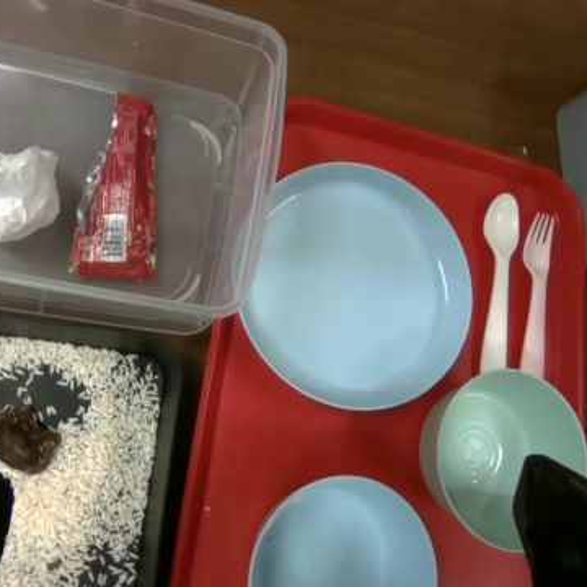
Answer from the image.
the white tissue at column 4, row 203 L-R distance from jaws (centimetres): left 15.3
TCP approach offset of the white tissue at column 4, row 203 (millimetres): 230
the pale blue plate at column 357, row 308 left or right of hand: right
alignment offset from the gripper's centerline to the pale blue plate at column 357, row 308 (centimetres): right 7.0, down 11.2
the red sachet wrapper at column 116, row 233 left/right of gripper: left
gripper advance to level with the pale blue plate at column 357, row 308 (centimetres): 28.1
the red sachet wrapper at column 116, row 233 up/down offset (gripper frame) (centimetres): down 4.8
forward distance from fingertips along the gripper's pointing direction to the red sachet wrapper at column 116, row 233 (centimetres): 26.7
